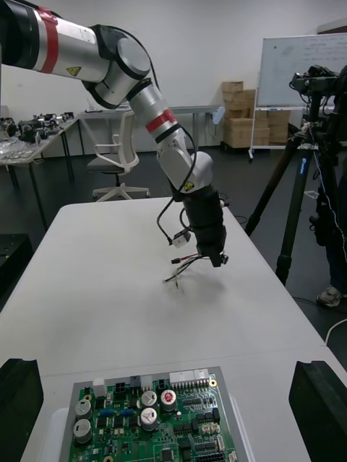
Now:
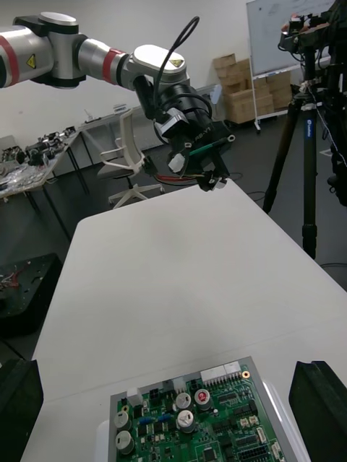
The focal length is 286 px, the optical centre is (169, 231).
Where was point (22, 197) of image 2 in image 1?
[4, 170]
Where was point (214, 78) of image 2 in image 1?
[219, 100]
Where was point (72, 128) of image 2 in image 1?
[71, 113]
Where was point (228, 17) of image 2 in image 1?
[244, 47]
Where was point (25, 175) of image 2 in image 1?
[13, 149]
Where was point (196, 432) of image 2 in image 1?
[156, 431]
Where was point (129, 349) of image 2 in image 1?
[93, 342]
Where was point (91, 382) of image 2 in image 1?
[48, 369]
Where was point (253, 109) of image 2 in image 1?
[250, 137]
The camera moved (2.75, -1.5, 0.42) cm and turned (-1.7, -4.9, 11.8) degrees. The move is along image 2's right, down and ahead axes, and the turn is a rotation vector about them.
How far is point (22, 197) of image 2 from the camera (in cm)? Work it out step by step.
Match in image 1: (4, 170)
Lens distortion: small
Without the rotation = (4, 170) rotated by (1.7, 4.9, -11.8) degrees = (25, 195)
Parallax in x = 25 - 22 = 3 px, too small to triangulate
Estimated depth: about 452.5 cm
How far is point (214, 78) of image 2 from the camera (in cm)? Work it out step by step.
Match in image 1: (219, 100)
Lens distortion: small
Without the rotation = (219, 100) rotated by (1.7, 4.9, -11.8) degrees = (216, 77)
Parallax in x = 216 - 214 = 2 px, too small to triangulate
Estimated depth: about 457.6 cm
